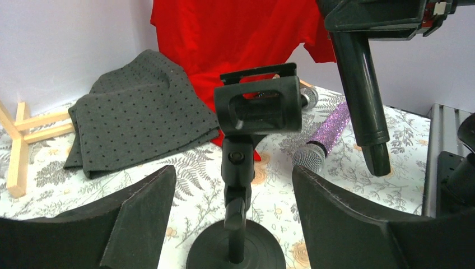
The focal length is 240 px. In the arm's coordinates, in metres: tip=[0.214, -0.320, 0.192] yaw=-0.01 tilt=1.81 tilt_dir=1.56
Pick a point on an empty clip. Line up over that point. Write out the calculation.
Empty clip: pixel (257, 106)
Spot straight below the gripper: (235, 167)
Error right in the image ≈ 0.012 m
Error up in the image ≈ 0.005 m
Image right, in the arm's axes = (cos(yaw), sin(yaw)) = (cos(-0.01), sin(-0.01)) = (1.000, -0.010)
Image up, in the arm's axes = (-sin(yaw), cos(yaw)) = (0.010, 1.000)
Move = error right × image right + error up × image up = 0.012 × (1.000, -0.010) + 0.005 × (0.010, 1.000) = (0.012, 0.005) m
New position = tip + move = (0.214, -0.320) + (0.012, 0.005) = (0.226, -0.315) m
Length of the move = √(0.012² + 0.005²) = 0.013 m
Lined up before the move (within 0.02 m)? 0.013 < 0.02, so yes
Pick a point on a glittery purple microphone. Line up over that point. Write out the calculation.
Glittery purple microphone: pixel (331, 131)
Spot straight below the gripper: (235, 167)
Error right in the image ≈ 0.167 m
Error up in the image ≈ 0.233 m
Image right, in the arm's axes = (cos(yaw), sin(yaw)) = (cos(-0.01), sin(-0.01)) = (1.000, -0.010)
Image up, in the arm's axes = (-sin(yaw), cos(yaw)) = (0.010, 1.000)
Move = error right × image right + error up × image up = 0.167 × (1.000, -0.010) + 0.233 × (0.010, 1.000) = (0.169, 0.231) m
New position = tip + move = (0.214, -0.320) + (0.169, 0.231) = (0.383, -0.089) m
Length of the move = √(0.169² + 0.231²) = 0.286 m
Lined up before the move (within 0.02 m)? 0.286 ≥ 0.02, so no
